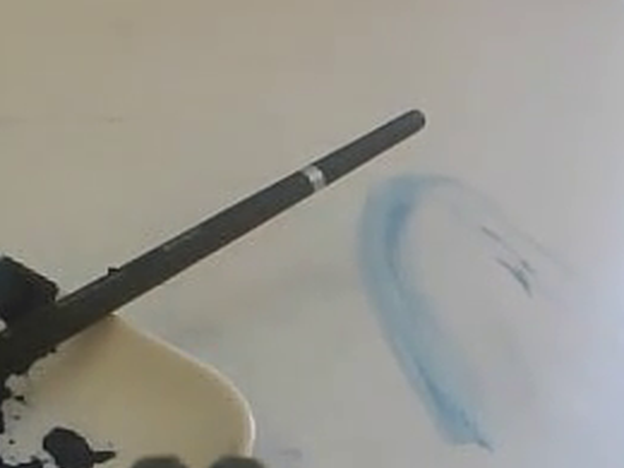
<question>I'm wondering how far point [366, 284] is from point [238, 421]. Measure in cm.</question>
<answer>11.9</answer>
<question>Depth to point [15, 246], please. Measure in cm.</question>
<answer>41.9</answer>
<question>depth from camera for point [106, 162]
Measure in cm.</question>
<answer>47.4</answer>
